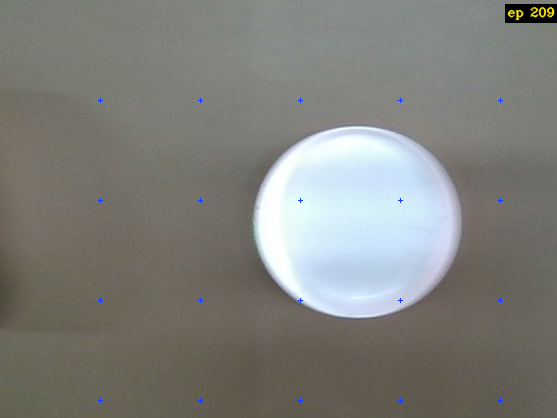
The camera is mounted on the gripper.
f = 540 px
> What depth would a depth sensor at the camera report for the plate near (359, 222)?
0.518 m.
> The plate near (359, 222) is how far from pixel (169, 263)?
0.200 m.
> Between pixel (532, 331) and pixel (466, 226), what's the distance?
0.129 m.
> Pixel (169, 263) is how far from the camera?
0.563 m.
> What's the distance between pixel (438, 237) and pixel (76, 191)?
0.361 m.
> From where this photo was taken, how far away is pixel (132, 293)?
0.578 m.
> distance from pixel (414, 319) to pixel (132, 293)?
0.295 m.
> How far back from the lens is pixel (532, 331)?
0.517 m.
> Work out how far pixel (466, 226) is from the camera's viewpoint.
0.505 m.
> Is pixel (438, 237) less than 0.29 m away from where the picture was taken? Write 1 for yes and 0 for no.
0
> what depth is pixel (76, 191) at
0.561 m.
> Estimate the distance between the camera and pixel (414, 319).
0.534 m.
